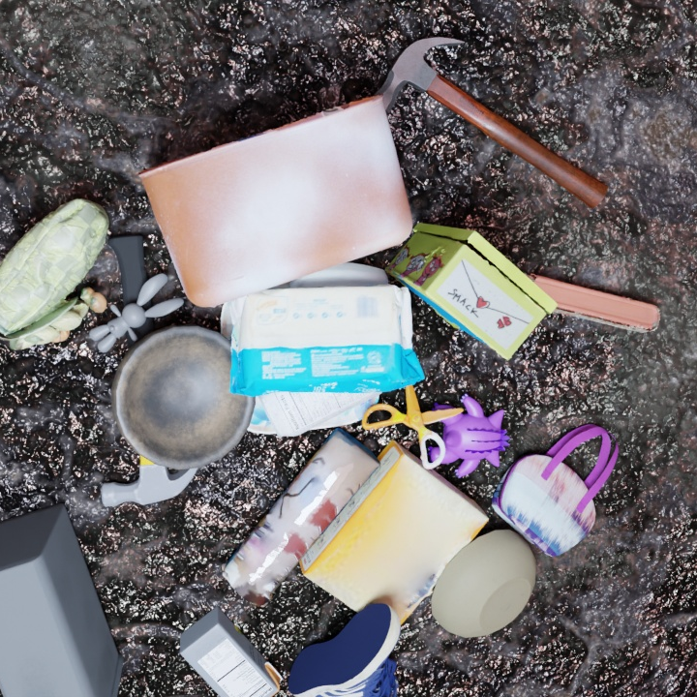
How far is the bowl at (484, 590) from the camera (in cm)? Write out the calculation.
Edges: (484, 534), (483, 636)
Actual size across the view ≈ 12.7 cm
Size in the image = √((484 − 483)² + (636 − 534)²) = 102 px
Focal length ≈ 890 px
Depth = focal length × actual size / size in the image = 890 × 12.7 / 102 = 110.8 cm
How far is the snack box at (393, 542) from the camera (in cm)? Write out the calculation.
Edges: (441, 475), (345, 604)
Actual size across the view ≈ 19.9 cm
Size in the image = √((441 − 345)² + (604 − 475)²) = 161 px
Depth = focal length × actual size / size in the image = 890 × 19.9 / 161 = 110.0 cm
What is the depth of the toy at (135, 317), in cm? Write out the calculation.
Edges: (88, 333), (168, 279)
Actual size across the view ≈ 11.1 cm
Size in the image = √((168 − 88)² + (333 − 279)²) = 97 px
Depth = focal length × actual size / size in the image = 890 × 11.1 / 97 = 101.8 cm
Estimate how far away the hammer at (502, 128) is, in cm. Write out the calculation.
Edges: (384, 82), (607, 191)
Actual size across the view ≈ 29.1 cm
Size in the image = √((607 − 384)² + (191 − 82)²) = 248 px
Depth = focal length × actual size / size in the image = 890 × 29.1 / 248 = 104.4 cm
